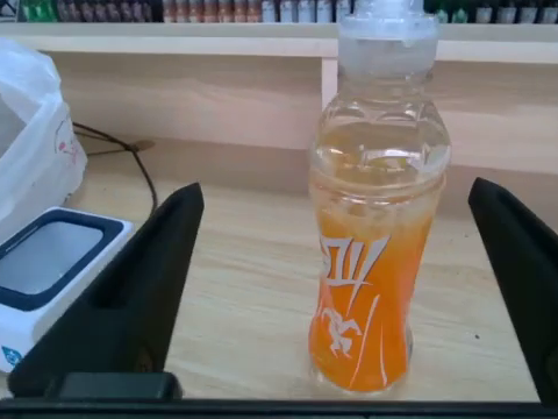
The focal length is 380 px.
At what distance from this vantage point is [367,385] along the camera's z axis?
209mm

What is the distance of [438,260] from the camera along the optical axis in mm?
322

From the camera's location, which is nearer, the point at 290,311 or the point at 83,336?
the point at 83,336

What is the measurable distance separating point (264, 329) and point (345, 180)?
17.0 cm

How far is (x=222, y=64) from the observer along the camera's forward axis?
50.7 cm

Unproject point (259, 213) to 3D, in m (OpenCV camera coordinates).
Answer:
(-0.019, 0.004, 0.406)

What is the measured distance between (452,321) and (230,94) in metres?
0.402

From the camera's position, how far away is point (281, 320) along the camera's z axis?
0.287 meters

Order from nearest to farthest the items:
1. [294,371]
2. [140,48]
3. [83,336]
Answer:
[83,336] < [294,371] < [140,48]

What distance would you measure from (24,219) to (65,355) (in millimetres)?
369

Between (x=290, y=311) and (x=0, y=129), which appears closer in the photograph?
(x=290, y=311)

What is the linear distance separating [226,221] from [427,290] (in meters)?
0.208

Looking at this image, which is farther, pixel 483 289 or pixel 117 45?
pixel 117 45

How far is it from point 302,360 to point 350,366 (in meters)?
0.062

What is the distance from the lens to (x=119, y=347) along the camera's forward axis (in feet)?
0.232

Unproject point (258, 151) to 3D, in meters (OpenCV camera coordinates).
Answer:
(-0.027, -0.080, 0.535)

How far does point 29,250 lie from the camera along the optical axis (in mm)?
285

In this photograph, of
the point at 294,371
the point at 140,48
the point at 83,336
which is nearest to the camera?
the point at 83,336

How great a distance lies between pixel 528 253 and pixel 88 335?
0.325ft

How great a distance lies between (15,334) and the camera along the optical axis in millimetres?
230

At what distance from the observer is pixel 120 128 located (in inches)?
25.57

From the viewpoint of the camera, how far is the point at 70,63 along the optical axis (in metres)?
0.607

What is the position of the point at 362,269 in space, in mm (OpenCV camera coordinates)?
(36, 26, 163)
